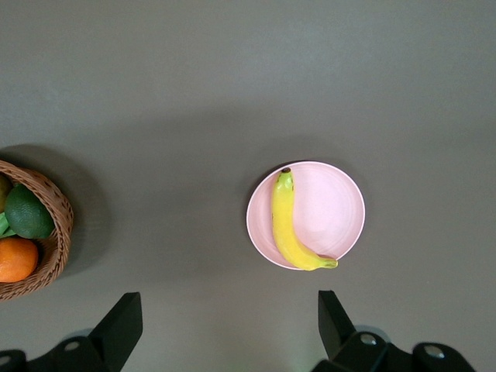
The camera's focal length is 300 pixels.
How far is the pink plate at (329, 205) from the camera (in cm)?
50.0
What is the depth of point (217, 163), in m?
0.498
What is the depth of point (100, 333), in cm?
11.4
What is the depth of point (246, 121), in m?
0.475
